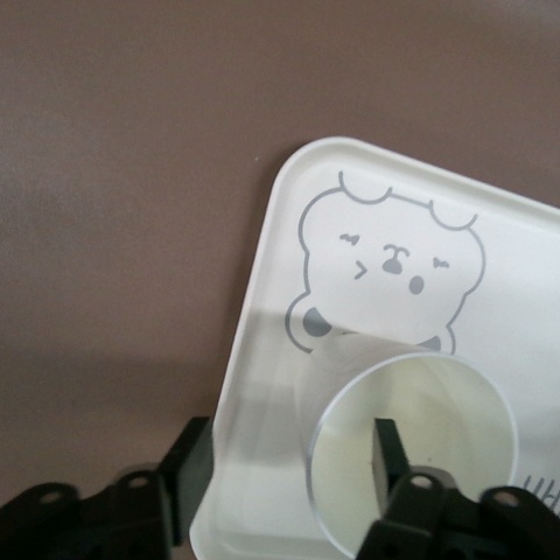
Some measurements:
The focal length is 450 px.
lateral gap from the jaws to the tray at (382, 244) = Right 0.041 m.
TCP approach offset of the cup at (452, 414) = 0.034 m.
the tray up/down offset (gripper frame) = Up 0.077 m.
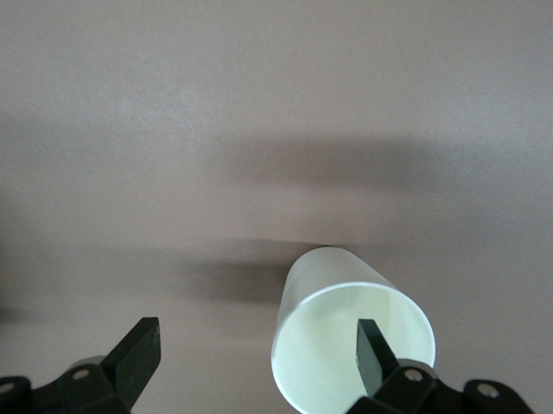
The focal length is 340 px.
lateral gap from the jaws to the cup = Right 0.026 m.
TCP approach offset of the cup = 0.019 m.
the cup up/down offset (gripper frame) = Down 0.026 m.
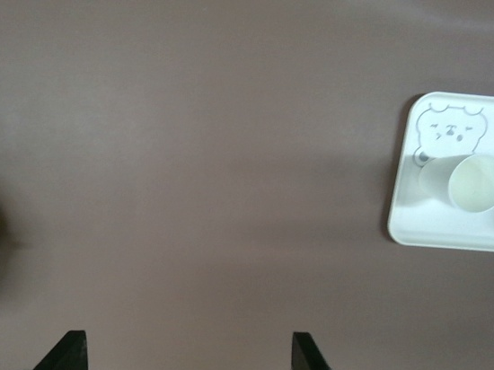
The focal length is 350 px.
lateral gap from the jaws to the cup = Right 0.328 m.
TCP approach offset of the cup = 0.284 m.
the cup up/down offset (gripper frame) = Up 0.086 m.
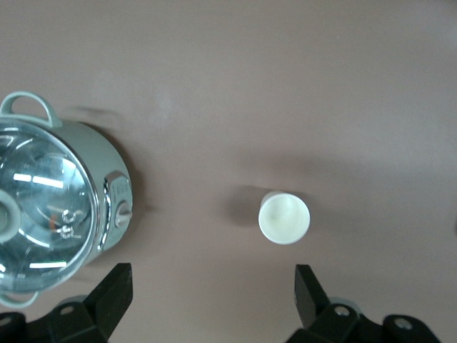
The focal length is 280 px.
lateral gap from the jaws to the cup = Right 0.094 m.
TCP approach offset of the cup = 0.269 m.
